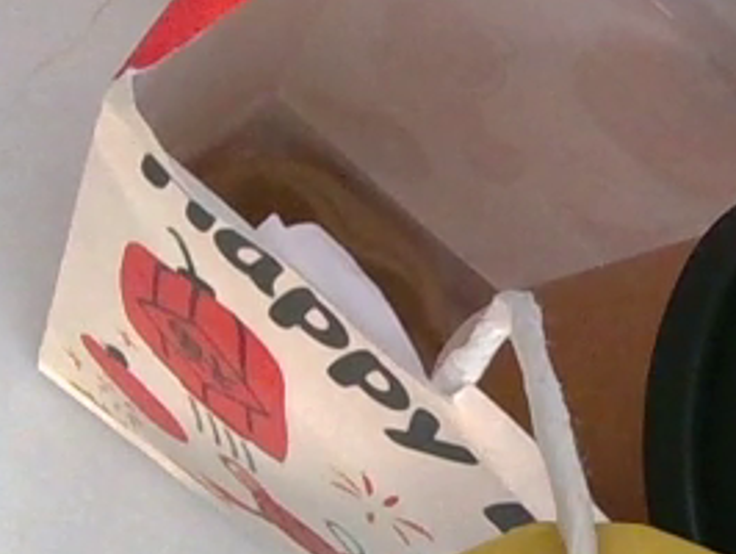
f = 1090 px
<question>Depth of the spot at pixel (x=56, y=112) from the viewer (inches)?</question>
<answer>Approx. 16.4 inches</answer>
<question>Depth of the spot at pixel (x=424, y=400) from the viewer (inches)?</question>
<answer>Approx. 6.5 inches</answer>
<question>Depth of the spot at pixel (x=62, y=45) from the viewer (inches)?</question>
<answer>Approx. 16.6 inches</answer>
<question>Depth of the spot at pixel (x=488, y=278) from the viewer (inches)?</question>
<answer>Approx. 15.5 inches</answer>
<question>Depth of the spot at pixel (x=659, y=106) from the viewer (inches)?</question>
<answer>Approx. 9.9 inches</answer>
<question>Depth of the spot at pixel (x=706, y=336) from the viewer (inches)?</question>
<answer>Approx. 6.6 inches</answer>
